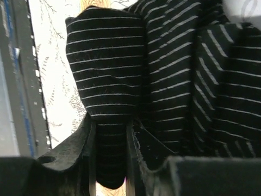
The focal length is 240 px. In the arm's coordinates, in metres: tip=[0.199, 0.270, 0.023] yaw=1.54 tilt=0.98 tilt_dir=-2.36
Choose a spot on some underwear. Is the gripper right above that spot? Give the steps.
Underwear: pixel (207, 73)
Spot straight below the gripper: (135, 107)
Gap right in the image ≈ 0.059 m
Gap up in the image ≈ 0.036 m
Image right, in the arm's axes = (cos(yaw), sin(yaw)) = (cos(1.54), sin(1.54)) = (0.031, 1.000)
Image up, in the arm's axes = (-sin(yaw), cos(yaw)) = (-1.000, 0.031)
Move = gap right × image right + gap up × image up = 0.059 × (0.031, 1.000) + 0.036 × (-1.000, 0.031) = (-0.034, 0.060) m
Goal = tip + move = (0.199, 0.270) + (-0.034, 0.060) = (0.165, 0.330) m
Length of the move = √((-0.034)² + 0.060²) = 0.069 m
Lined up (within 0.02 m)? 0.069 ≥ 0.02, so no
